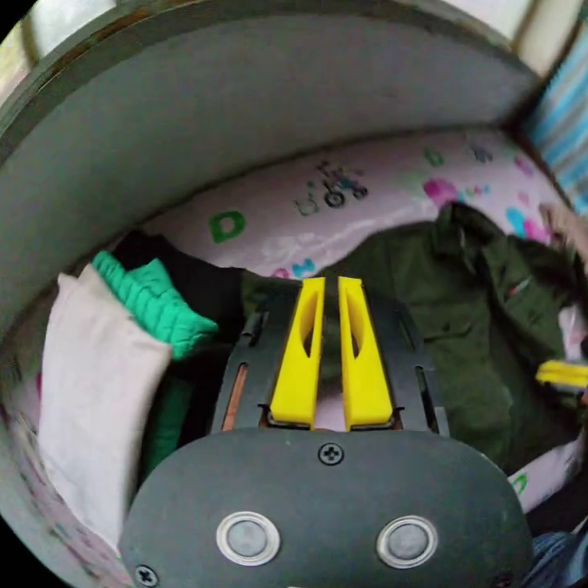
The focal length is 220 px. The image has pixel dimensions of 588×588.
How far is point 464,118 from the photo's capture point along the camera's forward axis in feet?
1.88

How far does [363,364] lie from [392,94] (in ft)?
2.36

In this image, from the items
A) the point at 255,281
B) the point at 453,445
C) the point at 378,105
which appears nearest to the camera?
the point at 453,445

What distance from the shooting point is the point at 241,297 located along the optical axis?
36.8 centimetres

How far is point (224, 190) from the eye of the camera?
0.54m

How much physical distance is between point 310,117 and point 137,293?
53.7 centimetres

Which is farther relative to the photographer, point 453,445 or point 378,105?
point 378,105

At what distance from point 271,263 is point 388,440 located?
0.44 meters

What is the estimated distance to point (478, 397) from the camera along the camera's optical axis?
341 millimetres

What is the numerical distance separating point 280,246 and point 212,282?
0.18m

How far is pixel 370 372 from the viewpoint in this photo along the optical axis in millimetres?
73

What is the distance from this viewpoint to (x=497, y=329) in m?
0.38

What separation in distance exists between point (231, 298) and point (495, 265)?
1.907 feet

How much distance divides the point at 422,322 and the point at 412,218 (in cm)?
26.8

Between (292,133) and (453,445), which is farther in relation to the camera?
(292,133)

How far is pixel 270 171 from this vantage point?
21.88 inches

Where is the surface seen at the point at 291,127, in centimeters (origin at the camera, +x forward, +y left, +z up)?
(47.1, 1.8, 41.1)

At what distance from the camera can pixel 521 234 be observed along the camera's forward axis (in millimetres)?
454

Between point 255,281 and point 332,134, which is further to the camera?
point 332,134

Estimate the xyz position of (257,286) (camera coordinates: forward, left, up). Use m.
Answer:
(0.364, 0.059, 0.012)

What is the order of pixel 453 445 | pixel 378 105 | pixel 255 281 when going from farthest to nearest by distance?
1. pixel 378 105
2. pixel 255 281
3. pixel 453 445

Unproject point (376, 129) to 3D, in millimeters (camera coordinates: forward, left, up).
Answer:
(560, -243, 519)

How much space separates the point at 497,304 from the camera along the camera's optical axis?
1.269 feet
